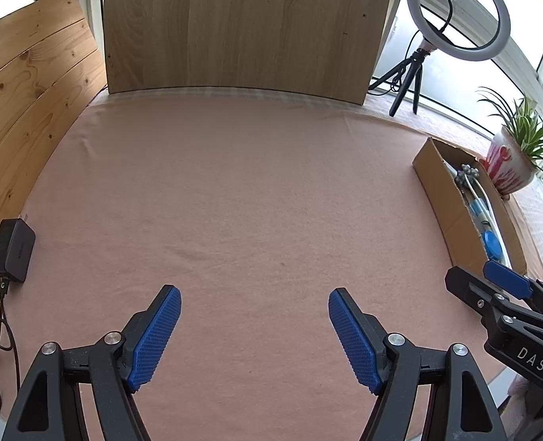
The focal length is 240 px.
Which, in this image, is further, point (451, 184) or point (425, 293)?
point (451, 184)

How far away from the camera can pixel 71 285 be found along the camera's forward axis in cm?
17.6

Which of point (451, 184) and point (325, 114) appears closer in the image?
point (451, 184)

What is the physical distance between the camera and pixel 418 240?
28.4 centimetres

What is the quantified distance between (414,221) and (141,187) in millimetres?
360

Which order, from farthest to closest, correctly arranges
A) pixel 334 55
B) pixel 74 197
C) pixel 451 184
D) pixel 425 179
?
pixel 334 55
pixel 425 179
pixel 451 184
pixel 74 197

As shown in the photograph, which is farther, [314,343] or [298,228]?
[298,228]

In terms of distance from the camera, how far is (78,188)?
0.238m

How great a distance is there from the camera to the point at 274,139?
340 millimetres

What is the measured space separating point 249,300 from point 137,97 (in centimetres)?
41.4

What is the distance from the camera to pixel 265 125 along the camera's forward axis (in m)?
0.358

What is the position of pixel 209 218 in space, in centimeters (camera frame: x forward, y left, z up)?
(24.9, 6.5, 0.2)

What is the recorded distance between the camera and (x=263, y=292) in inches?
8.47

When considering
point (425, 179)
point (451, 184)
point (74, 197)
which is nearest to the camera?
point (74, 197)

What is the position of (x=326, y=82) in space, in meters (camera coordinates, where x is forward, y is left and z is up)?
(0.432, -0.116, 0.283)

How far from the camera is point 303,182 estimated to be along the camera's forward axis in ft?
0.986

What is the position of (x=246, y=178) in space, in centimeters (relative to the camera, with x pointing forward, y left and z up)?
(28.8, 2.9, 5.0)

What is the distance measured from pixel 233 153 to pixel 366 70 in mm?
356

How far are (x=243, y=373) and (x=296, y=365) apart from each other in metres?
0.045

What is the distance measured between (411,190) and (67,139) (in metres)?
0.571

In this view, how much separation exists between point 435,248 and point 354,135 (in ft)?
0.757

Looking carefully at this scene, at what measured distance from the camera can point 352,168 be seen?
33.5 centimetres

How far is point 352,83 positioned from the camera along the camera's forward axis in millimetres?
436
